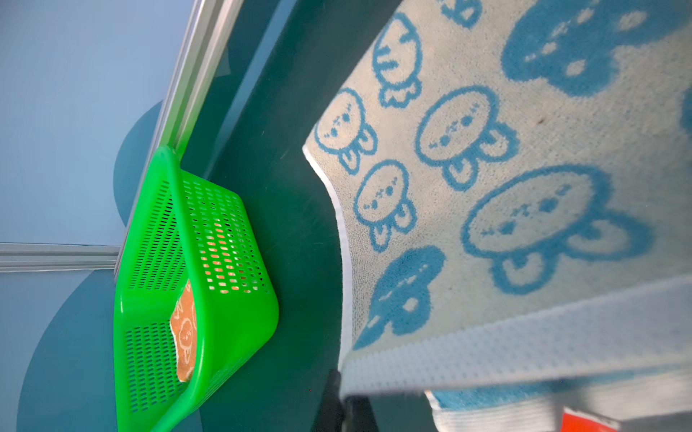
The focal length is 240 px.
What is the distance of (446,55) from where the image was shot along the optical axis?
15.0cm

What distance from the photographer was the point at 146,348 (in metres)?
0.410

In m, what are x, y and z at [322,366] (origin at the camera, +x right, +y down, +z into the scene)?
(-0.019, 0.124, 0.226)

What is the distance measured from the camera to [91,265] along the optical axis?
46.4 cm

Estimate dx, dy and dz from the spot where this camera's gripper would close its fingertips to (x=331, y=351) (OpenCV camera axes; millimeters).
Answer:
(-9, 56, 125)

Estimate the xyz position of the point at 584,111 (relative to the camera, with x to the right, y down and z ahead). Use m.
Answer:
(0.106, -0.046, 0.106)

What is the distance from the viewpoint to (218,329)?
19.4cm

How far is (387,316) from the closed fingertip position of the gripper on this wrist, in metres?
0.040

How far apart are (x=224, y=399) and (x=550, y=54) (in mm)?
477

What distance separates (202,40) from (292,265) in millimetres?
233

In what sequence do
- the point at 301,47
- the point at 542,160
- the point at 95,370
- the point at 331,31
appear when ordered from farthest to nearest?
the point at 95,370 → the point at 301,47 → the point at 331,31 → the point at 542,160

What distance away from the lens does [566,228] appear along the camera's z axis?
0.094 metres

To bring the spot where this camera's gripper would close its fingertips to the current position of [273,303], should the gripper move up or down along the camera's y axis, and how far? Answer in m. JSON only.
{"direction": "down", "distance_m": 0.029}

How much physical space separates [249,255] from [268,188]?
0.080 meters

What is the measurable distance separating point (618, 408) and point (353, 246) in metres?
0.146

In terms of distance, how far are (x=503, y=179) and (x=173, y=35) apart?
1.184 feet

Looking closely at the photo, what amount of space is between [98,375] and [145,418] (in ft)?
0.409

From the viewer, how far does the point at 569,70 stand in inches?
4.44

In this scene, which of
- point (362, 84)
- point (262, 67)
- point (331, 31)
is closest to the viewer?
point (362, 84)

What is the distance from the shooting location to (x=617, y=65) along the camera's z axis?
102 mm

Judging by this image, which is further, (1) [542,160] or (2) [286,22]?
(2) [286,22]

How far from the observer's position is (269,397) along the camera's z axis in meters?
0.280

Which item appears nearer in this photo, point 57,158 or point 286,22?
point 286,22

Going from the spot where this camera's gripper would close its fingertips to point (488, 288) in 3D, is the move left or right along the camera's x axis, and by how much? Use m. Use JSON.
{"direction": "right", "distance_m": 0.061}

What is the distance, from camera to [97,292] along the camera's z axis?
0.453 metres

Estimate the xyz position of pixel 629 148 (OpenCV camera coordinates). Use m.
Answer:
(0.109, -0.027, 0.091)

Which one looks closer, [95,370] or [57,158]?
[57,158]
